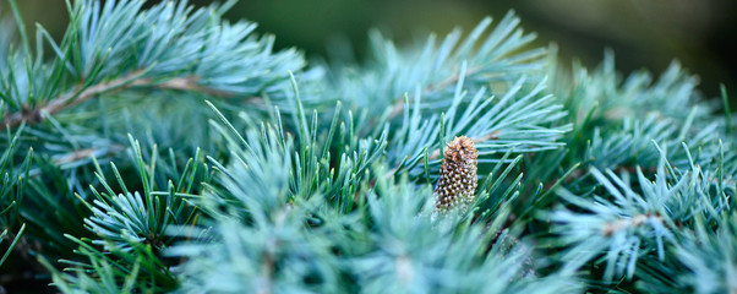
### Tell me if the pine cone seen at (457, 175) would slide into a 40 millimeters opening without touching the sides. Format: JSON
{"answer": true}

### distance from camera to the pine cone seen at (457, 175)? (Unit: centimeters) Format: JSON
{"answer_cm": 27.0}

